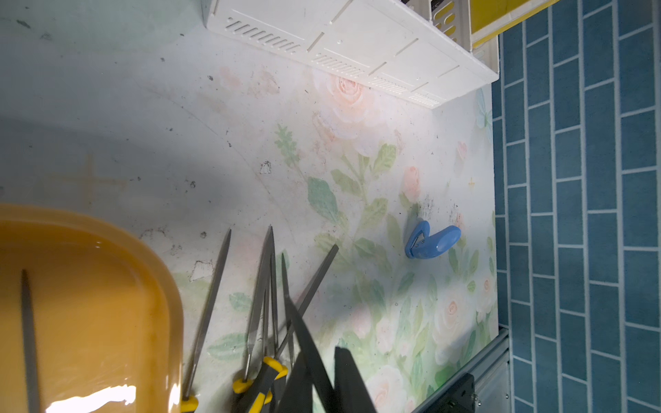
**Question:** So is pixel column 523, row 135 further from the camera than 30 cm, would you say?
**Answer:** yes

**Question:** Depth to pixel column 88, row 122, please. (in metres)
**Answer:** Approximately 0.140 m.

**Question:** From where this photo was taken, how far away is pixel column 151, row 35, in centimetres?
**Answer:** Approximately 15.9 cm.

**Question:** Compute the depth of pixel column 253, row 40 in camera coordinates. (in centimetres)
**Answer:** It's about 19.4 cm away.

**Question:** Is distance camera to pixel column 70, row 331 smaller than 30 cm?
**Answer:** yes

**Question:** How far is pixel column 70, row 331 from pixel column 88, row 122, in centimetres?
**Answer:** Approximately 11.6 cm.

